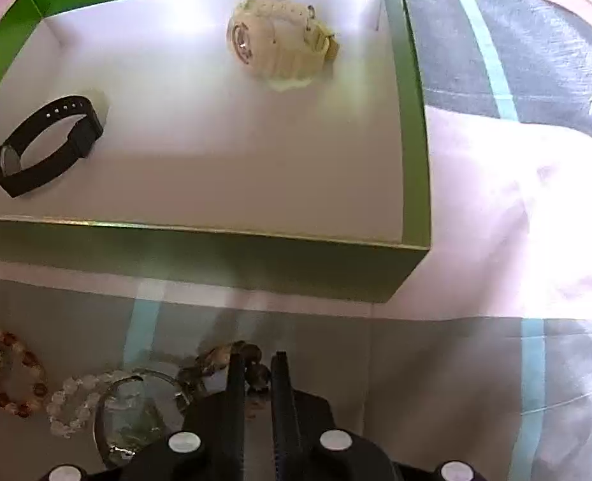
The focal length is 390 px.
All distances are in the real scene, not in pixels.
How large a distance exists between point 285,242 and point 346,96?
0.476 feet

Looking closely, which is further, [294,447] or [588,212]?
[588,212]

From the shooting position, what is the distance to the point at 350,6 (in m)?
0.24

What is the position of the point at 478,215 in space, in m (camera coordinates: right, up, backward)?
(0.102, 0.015, -0.203)

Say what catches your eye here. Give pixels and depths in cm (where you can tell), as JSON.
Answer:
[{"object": "striped cloth", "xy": [553, 233], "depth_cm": 19.7}, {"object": "box", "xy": [171, 252], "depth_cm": 14.8}, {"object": "brown bead bracelet", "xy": [215, 358]}]

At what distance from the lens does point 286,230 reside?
20.1 centimetres

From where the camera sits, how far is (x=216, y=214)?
20.6 centimetres

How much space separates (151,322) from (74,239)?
6.3 centimetres

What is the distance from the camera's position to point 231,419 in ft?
0.27

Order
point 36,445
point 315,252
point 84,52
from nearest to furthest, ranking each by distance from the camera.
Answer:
point 315,252 < point 36,445 < point 84,52

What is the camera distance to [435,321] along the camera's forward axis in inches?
7.20

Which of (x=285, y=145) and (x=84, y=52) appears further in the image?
(x=84, y=52)

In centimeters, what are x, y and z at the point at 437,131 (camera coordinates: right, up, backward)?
(8.7, 6.7, -22.5)

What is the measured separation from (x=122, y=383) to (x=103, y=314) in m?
0.04

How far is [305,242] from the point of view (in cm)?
12.4

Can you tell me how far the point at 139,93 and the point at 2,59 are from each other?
0.12 metres

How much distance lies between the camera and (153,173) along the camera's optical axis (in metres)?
0.22

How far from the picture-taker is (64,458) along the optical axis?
0.16m
